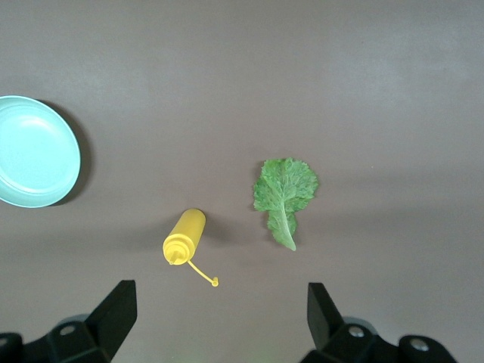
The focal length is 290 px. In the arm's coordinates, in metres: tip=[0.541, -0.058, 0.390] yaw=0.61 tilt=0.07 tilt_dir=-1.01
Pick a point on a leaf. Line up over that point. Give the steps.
Leaf: pixel (286, 185)
Going straight down, the gripper lands at: (236, 174)
Offset right in the image: about 0.090 m
Offset up in the image: about -0.019 m
Image right, in the arm's axes = (cos(yaw), sin(yaw)) = (cos(0.61), sin(0.61)) = (0.820, 0.573)
Image up, in the arm's axes = (-sin(yaw), cos(yaw)) = (-0.573, 0.820)
Move = offset right * image right + offset up * image up = 0.090 * (0.820, 0.573) + (-0.019) * (-0.573, 0.820) = (0.085, 0.036) m
Target = tip + move = (0.541, -0.058) + (0.085, 0.036) = (0.626, -0.022) m
Length of the move = sqrt(0.085^2 + 0.036^2) = 0.092 m
Lined up before moving (within 0.02 m)? 0.092 >= 0.02, so no
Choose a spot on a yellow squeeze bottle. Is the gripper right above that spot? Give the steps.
Yellow squeeze bottle: pixel (180, 243)
Going straight down, the gripper lands at: (236, 174)
Offset right in the image: about -0.081 m
Offset up in the image: about -0.075 m
Image right, in the arm's axes = (cos(yaw), sin(yaw)) = (cos(0.61), sin(0.61)) = (0.820, 0.573)
Image up, in the arm's axes = (-sin(yaw), cos(yaw)) = (-0.573, 0.820)
Move = offset right * image right + offset up * image up = -0.081 * (0.820, 0.573) + (-0.075) * (-0.573, 0.820) = (-0.023, -0.108) m
Target = tip + move = (0.541, -0.058) + (-0.023, -0.108) = (0.518, -0.166) m
Length of the move = sqrt((-0.023)^2 + (-0.108)^2) = 0.110 m
Lined up (within 0.02 m)? 0.110 >= 0.02, so no
